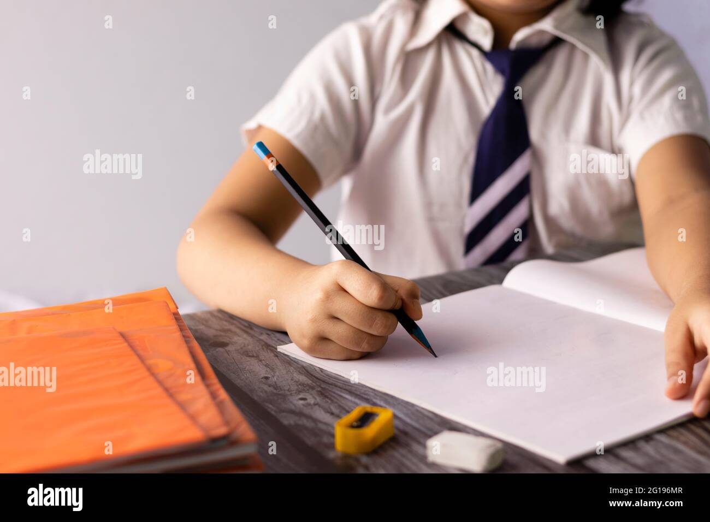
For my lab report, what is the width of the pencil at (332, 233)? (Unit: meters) Around 0.006 meters across.
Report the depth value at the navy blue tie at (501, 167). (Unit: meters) Depth: 0.974 meters.
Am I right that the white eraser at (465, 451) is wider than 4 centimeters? No.
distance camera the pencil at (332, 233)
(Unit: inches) About 25.5 inches from the camera.
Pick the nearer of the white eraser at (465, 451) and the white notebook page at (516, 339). The white eraser is closer to the camera.
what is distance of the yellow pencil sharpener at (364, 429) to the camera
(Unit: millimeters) I'd estimate 519 millimeters.
